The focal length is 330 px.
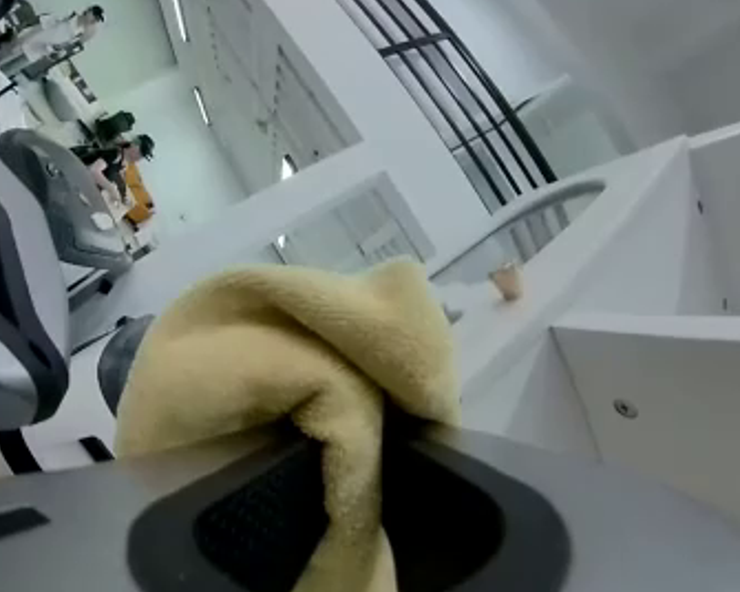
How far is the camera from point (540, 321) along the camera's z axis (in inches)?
7.21

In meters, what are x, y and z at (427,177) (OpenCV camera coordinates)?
(0.335, -0.673, 1.820)

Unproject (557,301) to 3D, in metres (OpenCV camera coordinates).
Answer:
(0.113, 0.005, 0.188)

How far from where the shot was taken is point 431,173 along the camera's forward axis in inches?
72.01

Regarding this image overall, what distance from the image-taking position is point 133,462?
64mm

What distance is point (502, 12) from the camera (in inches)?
100.17

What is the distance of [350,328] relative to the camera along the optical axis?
9.1cm

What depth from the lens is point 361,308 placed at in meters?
0.092

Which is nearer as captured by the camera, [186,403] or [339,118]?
[186,403]

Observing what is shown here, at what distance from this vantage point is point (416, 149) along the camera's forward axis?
181.2 cm

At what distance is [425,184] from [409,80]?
0.949 m

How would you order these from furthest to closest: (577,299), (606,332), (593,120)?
(593,120), (577,299), (606,332)

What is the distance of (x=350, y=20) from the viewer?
178.1cm

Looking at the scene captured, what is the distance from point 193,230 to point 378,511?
162.7 centimetres

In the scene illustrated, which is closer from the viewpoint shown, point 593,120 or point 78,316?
point 78,316

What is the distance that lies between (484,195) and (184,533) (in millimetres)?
2384

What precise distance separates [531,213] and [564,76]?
133.81 inches

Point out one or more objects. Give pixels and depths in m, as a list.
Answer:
- cloth (292, 374): 0.089 m
